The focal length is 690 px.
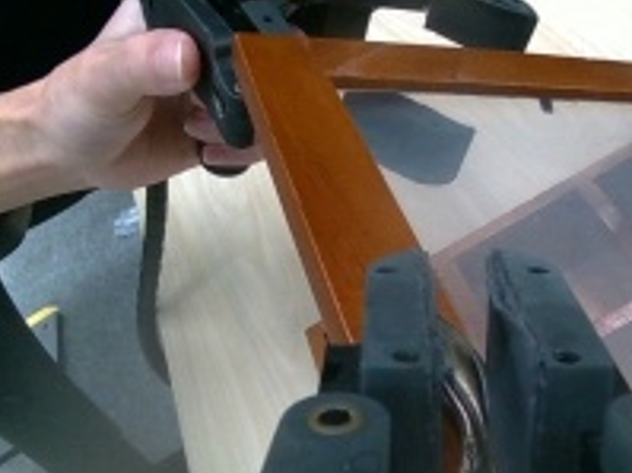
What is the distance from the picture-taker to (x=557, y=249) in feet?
0.609

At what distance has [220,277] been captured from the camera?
1.375ft

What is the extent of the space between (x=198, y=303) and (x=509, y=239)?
0.262 meters

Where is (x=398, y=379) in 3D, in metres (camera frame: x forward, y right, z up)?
(0.079, 0.010, -0.017)

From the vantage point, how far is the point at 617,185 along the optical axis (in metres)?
0.212

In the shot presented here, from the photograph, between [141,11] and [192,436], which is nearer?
[141,11]

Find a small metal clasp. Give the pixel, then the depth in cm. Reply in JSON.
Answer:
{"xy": [471, 436], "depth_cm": 10.2}

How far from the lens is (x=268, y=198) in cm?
44.2

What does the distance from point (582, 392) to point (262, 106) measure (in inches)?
5.37

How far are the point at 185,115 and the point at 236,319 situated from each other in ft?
0.429

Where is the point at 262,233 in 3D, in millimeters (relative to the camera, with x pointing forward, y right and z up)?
(426, -31, 2)

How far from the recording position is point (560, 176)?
20.9 cm

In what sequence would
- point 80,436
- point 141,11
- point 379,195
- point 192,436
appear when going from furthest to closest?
1. point 80,436
2. point 192,436
3. point 141,11
4. point 379,195

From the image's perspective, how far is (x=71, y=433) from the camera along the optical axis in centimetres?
55.0

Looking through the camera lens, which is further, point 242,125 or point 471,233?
point 242,125

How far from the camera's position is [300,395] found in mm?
338

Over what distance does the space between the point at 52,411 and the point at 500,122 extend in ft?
1.420

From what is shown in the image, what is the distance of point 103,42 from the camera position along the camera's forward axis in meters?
0.256
